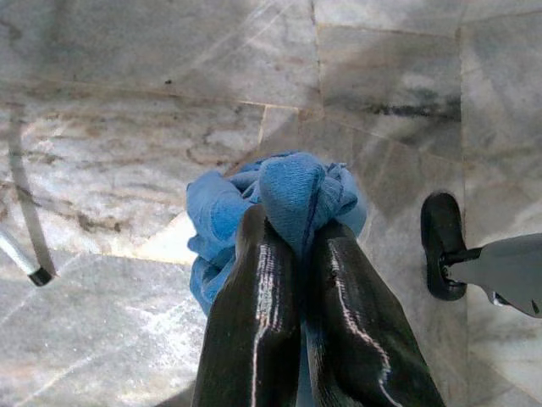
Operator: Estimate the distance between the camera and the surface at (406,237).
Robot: The surface at (406,237) sits about 64 cm away.
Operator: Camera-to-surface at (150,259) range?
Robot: About 62 cm from the camera.
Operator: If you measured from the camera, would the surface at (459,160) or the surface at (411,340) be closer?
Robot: Going with the surface at (411,340).
